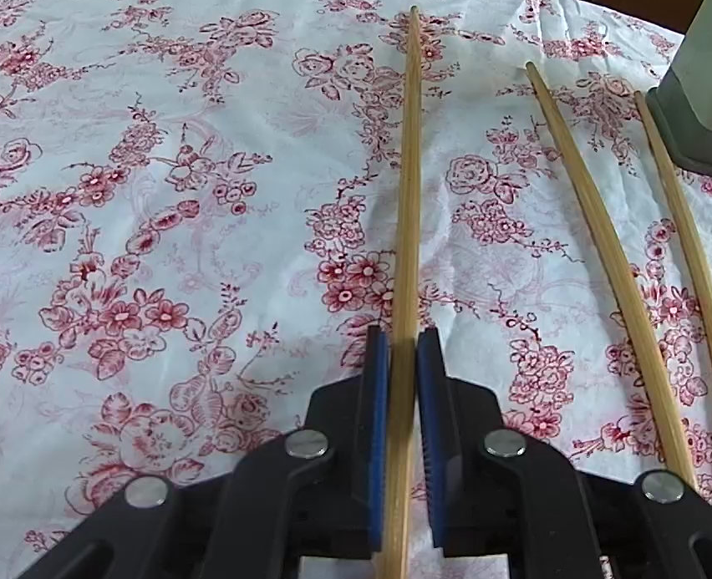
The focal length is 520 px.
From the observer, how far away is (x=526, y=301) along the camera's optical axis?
0.140 m

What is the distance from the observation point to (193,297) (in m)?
0.130

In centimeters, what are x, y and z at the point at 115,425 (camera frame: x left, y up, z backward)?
(5.7, -3.4, -11.0)

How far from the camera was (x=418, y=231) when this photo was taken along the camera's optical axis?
14.6 cm

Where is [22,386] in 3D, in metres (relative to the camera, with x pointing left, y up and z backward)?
(0.085, -0.027, -0.110)

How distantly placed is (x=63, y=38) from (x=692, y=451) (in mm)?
284

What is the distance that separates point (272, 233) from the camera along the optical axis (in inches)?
5.62

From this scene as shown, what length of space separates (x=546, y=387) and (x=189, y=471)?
90mm

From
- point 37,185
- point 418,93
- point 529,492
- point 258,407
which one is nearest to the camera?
point 529,492

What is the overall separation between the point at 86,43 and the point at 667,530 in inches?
9.70

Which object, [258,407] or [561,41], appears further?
[561,41]

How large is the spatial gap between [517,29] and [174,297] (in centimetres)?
20.2

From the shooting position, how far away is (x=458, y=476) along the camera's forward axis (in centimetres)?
7.5

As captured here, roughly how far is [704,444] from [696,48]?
16.0cm

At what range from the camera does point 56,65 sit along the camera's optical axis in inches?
6.83

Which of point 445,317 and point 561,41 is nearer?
point 445,317

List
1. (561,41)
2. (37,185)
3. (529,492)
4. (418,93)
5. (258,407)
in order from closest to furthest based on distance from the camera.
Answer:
(529,492)
(258,407)
(37,185)
(418,93)
(561,41)

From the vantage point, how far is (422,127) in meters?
0.173

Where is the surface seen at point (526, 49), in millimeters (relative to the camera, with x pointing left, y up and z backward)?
(-79, 111, -211)

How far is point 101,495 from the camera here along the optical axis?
0.331ft

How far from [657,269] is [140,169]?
0.172 metres

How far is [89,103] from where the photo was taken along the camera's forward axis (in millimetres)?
163

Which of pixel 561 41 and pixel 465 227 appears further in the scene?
pixel 561 41
